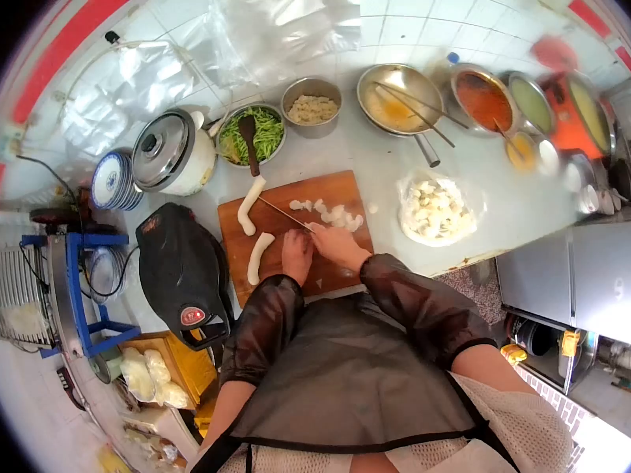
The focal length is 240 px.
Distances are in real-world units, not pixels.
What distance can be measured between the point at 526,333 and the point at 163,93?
6.652 feet

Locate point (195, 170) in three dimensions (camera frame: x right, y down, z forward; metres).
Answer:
(-0.320, -0.175, 0.568)

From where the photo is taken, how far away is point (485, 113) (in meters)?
0.521

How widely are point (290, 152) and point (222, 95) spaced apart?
0.262 metres

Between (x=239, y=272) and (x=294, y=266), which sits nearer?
(x=294, y=266)

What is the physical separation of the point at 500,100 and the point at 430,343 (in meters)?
0.758

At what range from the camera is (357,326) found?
1.150 feet

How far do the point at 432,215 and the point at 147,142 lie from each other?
0.757m

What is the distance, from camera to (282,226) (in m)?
0.618

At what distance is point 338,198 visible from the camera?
622 millimetres

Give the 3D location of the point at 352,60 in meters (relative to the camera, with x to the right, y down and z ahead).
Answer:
(0.086, -0.471, 0.514)

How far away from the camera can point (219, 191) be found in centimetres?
66.9

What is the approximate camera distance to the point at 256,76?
378 mm

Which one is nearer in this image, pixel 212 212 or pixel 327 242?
pixel 327 242

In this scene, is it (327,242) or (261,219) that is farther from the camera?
(261,219)

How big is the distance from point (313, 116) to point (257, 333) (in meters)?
0.559

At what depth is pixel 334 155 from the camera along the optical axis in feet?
2.155

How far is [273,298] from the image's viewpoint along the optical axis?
0.478 metres

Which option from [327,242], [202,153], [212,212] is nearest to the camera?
[327,242]

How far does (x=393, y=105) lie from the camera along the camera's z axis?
614 millimetres

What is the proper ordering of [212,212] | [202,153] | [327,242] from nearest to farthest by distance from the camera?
[327,242] < [202,153] < [212,212]

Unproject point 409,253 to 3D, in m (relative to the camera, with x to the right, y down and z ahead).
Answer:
(0.259, 0.047, 0.631)

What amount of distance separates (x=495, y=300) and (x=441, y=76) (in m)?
1.536
